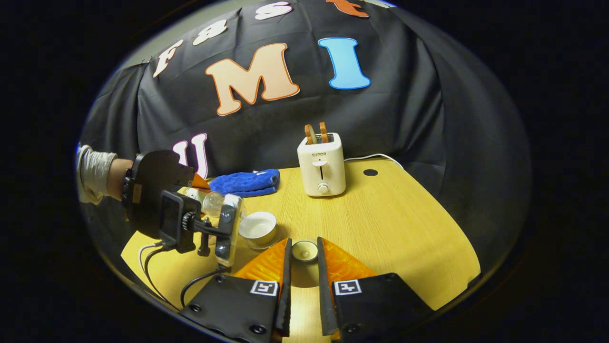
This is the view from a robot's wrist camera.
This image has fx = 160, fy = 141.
In this photo, of the point at column 304, row 229 and the point at column 284, row 176, the one closer to the camera is the point at column 304, row 229.
From the viewpoint of this photo, the folded blue cloth at pixel column 247, row 183 is 590 millimetres away.
The estimated depth of the table at pixel column 390, row 228 from the camera is 275 millimetres.
Measured from the camera, the open teacup at pixel column 258, row 229 is 300 millimetres away.
Looking through the camera, the small round teacup lid at pixel column 305, row 250 is about 128 millimetres away.
From the viewpoint of this photo, the point at column 427, row 196 is 330 millimetres away.
By my estimate, the point at column 322, row 226 is 335 millimetres from the camera.
The cream toaster at pixel column 321, row 164 sits 383 millimetres from the camera.
